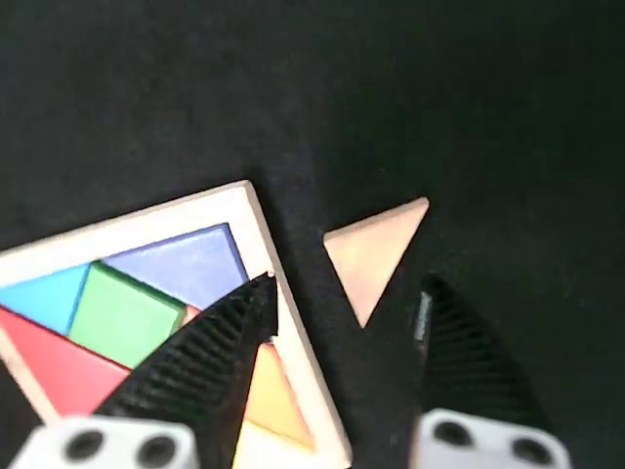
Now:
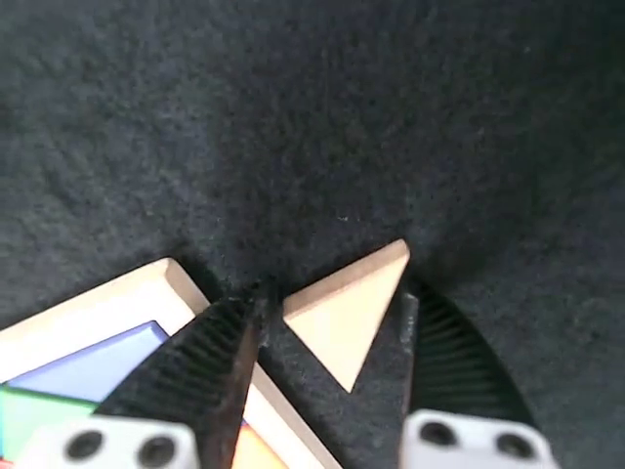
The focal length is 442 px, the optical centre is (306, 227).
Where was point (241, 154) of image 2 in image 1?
[318, 105]
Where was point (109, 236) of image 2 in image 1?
[207, 156]
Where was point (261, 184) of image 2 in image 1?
[327, 130]
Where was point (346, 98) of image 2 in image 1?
[400, 73]
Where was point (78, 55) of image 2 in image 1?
[226, 16]
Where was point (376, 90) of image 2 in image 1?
[422, 70]
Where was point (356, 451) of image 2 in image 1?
[358, 408]
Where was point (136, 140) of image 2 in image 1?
[247, 82]
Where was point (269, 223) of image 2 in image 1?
[326, 164]
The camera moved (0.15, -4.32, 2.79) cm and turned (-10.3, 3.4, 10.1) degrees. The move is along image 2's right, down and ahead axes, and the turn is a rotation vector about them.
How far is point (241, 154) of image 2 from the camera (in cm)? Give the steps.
In image 1: (318, 105)
Lens distortion: small
With the camera's turn undone = (318, 105) rotated by (10.3, -3.4, -10.1) degrees = (261, 16)
Shift in y = 16 − 154 = -138 px
Pixels from centre = 16 − 227 = -211 px
Depth = (focal length × move down − pixels from centre × move ahead) / shift = (442 × (-4.32) − (-211) × 2.79) / (-138) = (-1909.44 − (-588.69)) / (-138) = -1320.75 / (-138) = 9.6 cm
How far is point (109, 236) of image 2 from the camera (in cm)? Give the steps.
In image 1: (207, 156)
Lens distortion: small
With the camera's turn undone = (207, 156) rotated by (10.3, -3.4, -10.1) degrees = (155, 92)
Shift in y = 92 − 236 = -144 px
Pixels from centre = 92 − 227 = -135 px
Depth = (focal length × move down − pixels from centre × move ahead) / shift = (442 × (-4.32) − (-135) × 2.79) / (-144) = (-1909.44 − (-376.65)) / (-144) = -1532.79 / (-144) = 10.6 cm
